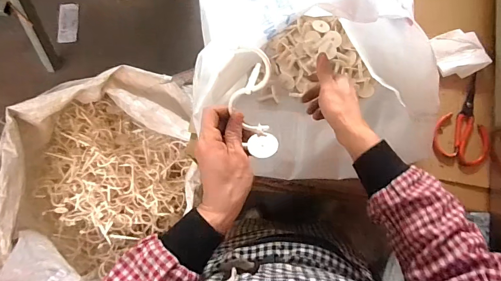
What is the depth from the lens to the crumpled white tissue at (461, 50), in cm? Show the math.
Opposite edges: (436, 64), (483, 46)
Actual span across the line of sight ≈ 11.1 cm
Apparent span = √((483 - 436)² + (64 - 46)²) = 50 px
Focal length ≈ 350 px
Depth = focal length · actual span / apparent span = 350 · 11.1 / 50 = 77.7 cm
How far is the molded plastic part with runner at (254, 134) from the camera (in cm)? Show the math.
Opposite edges: (246, 48), (256, 158)
Actual span across the line of sight ≈ 13.0 cm
Apparent span = √((256 - 246)² + (158 - 48)²) = 110 px
Depth = focal length · actual span / apparent span = 350 · 13.0 / 110 = 41.4 cm
